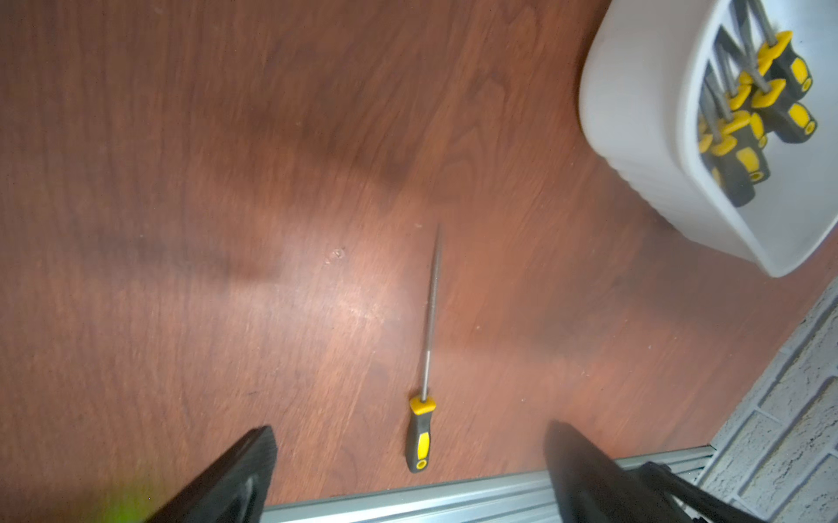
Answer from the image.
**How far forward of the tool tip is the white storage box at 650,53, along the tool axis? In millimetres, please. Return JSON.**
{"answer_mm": 85}

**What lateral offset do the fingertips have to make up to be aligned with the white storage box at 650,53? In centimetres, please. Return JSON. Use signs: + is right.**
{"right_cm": 9.9}

